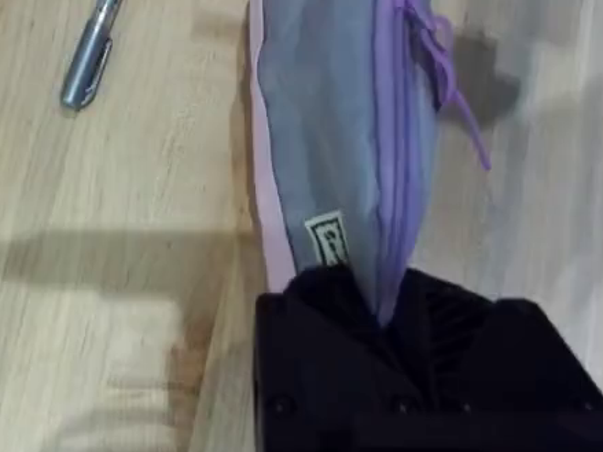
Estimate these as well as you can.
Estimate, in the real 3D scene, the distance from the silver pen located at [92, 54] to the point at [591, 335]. ~0.316 m
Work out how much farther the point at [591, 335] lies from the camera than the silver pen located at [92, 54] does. ~0.063 m
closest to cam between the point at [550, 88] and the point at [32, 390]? the point at [32, 390]
